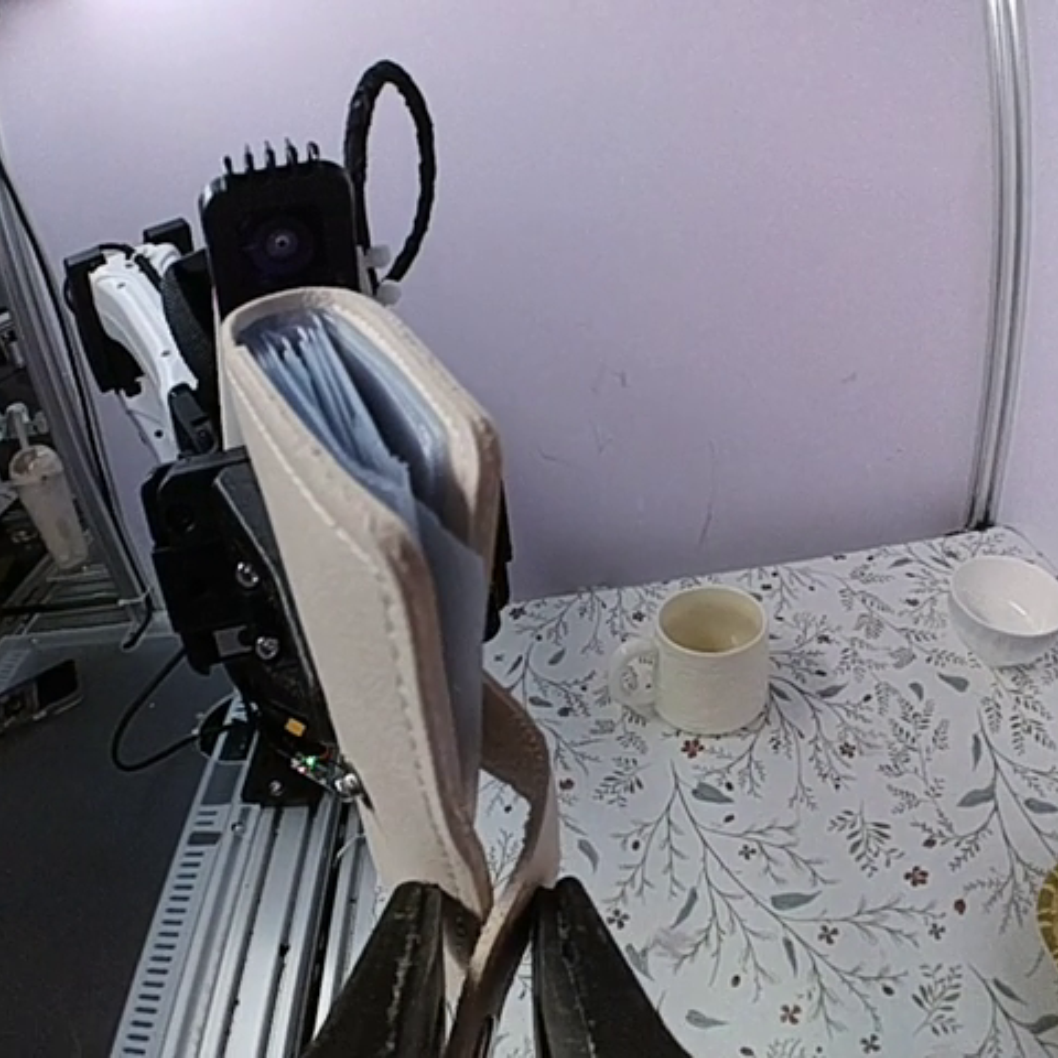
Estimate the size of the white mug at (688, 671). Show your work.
Physical size ~ 11.5 cm
Edge pixels: (688, 589), (688, 730)
Size in the image = 730 - 589 = 141 px
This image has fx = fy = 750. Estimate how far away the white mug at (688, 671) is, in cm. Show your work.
Depth = focal length * physical size / size in the image = 750 * 11.5 / 141 = 61.2 cm
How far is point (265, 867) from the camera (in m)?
0.52
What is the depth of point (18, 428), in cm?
113.0
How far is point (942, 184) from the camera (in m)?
0.61
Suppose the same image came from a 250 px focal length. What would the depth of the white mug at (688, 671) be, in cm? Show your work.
Depth = focal length * physical size / size in the image = 250 * 11.5 / 141 = 20.4 cm
